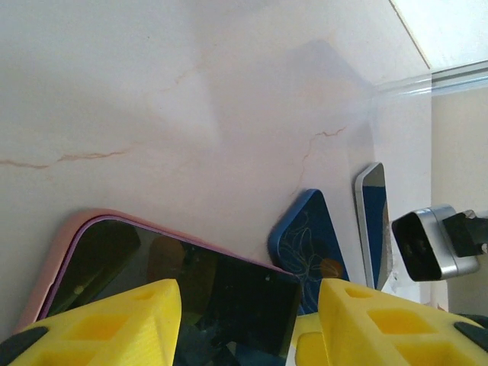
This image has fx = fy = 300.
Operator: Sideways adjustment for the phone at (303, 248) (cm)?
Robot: Right: 4.2 centimeters.
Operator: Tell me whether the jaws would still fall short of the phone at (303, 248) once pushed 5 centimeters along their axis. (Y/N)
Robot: Y.
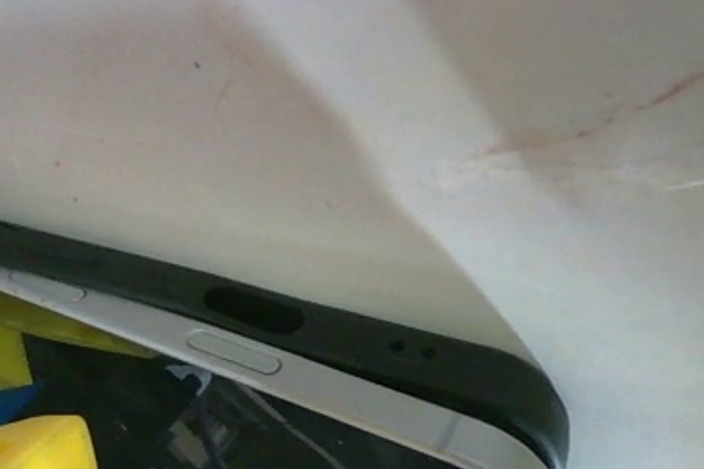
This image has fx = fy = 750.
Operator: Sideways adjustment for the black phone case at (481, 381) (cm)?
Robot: Right: 1.2 centimeters.
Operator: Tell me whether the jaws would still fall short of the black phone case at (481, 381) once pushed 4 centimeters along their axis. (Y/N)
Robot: N.
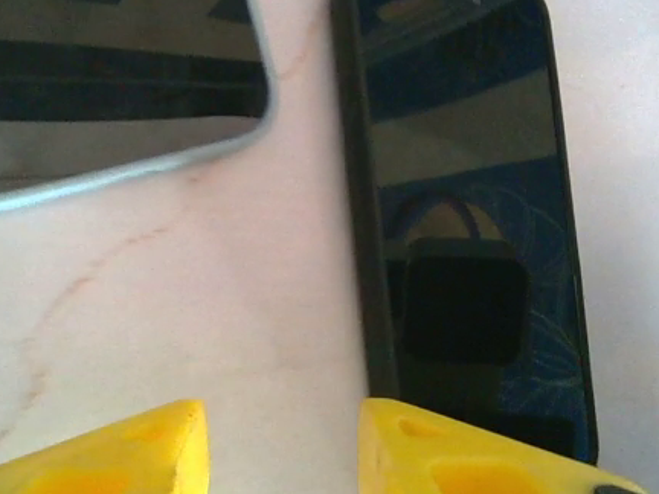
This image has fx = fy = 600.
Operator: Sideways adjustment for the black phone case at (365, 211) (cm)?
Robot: Right: 2.1 centimeters.
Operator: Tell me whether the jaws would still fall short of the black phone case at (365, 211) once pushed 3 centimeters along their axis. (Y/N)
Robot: Y.
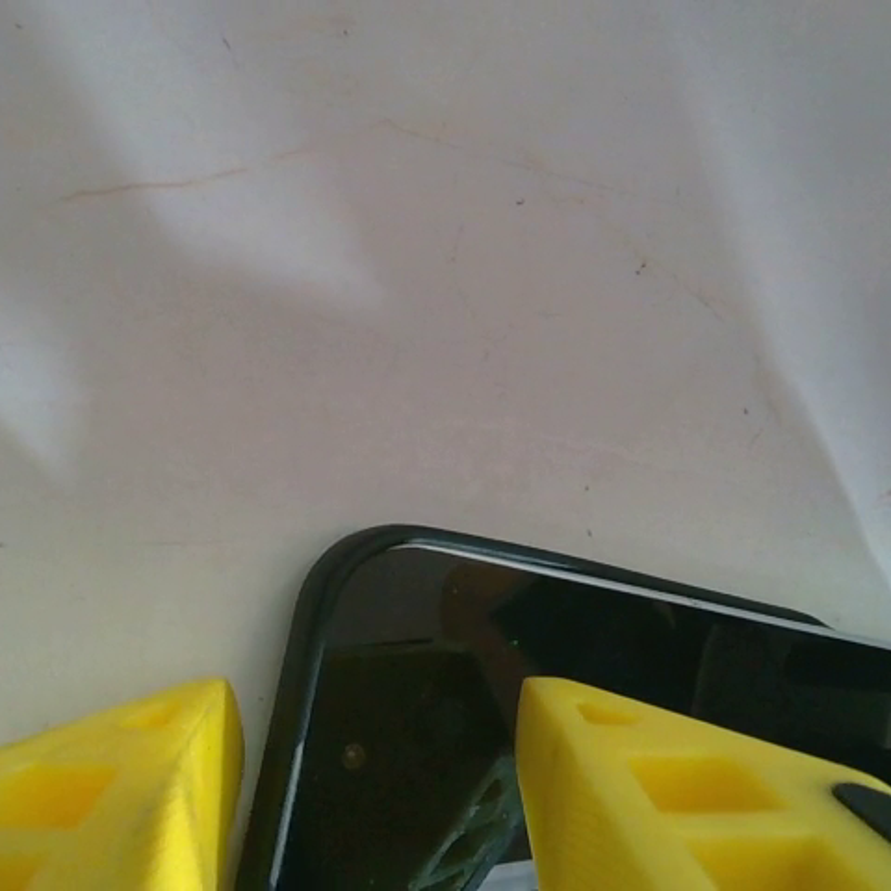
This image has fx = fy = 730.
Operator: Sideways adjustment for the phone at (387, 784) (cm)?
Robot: Right: 0.2 centimeters.
